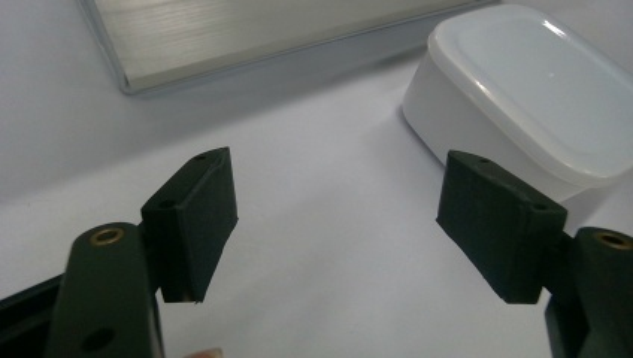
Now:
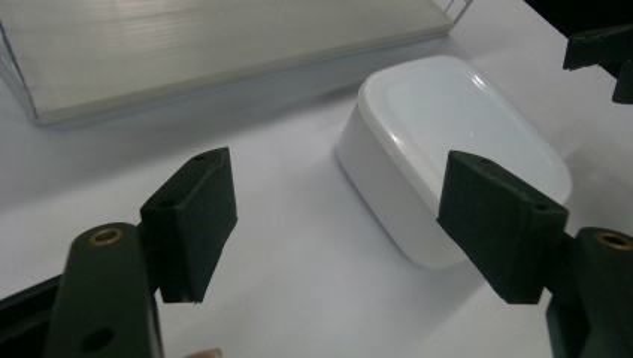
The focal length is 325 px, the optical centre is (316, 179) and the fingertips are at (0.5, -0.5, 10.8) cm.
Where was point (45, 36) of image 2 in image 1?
[128, 15]
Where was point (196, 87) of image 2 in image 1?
[259, 57]
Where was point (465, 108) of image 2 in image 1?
[542, 51]
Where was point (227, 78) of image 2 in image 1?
[288, 47]
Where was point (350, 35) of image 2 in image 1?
[404, 1]
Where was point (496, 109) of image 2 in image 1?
[576, 52]
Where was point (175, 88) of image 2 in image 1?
[240, 58]
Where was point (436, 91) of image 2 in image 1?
[509, 36]
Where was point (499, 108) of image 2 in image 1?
[579, 50]
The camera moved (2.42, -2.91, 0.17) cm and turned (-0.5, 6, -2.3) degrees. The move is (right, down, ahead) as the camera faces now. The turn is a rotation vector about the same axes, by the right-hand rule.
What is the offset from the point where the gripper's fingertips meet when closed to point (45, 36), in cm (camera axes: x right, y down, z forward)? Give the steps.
Match in image 1: (128, 15)
Lens distortion: small
Corrected for the turn = (128, 15) rotated by (0.5, -6, 2.3) degrees = (86, -9)
Parallax in y = -9 - 36 = -45 px
Pixels from centre = -9 - 179 = -188 px
Depth = (focal length * move down - pixels from centre * move ahead) / parallax = (325 * (-2.91) - (-188) * 0.17) / (-45) = (-945.75 - (-31.96)) / (-45) = -913.79 / (-45) = 20.3 cm
Right of the camera ~ -17.1 cm
Down from the camera ~ -9.0 cm
From the fingertips = (right, down, depth) - fingertips = (-17.1, -9.0, 20.3) - (0.5, -0.5, 10.8) = (-17.6, -8.5, 9.5) cm
Would closing now pinch that exact spot? no
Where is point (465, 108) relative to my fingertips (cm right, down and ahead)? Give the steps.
Match in image 1: (542, 51)
Lens distortion: small
Corrected for the turn = (542, 51) rotated by (0.5, -6, 2.3) degrees = (500, 64)
Parallax in y = 64 - 108 = -44 px
Pixels from centre = 64 - 179 = -115 px
Depth = (focal length * move down - pixels from centre * move ahead) / parallax = (325 * (-2.91) - (-115) * 0.17) / (-44) = (-945.75 - (-19.55)) / (-44) = -926.2 / (-44) = 21.1 cm
Right of the camera = (x - centre x) * depth / focal length = (465 - 316) * 21.1 / 325 = 9.7 cm
Down from the camera = (y - centre y) * depth / focal length = (108 - 179) * 21.1 / 325 = -4.6 cm
From the fingertips = (right, down, depth) - fingertips = (9.7, -4.6, 21.1) - (0.5, -0.5, 10.8) = (9.2, -4.1, 10.3) cm
Would closing now pinch that exact spot? no
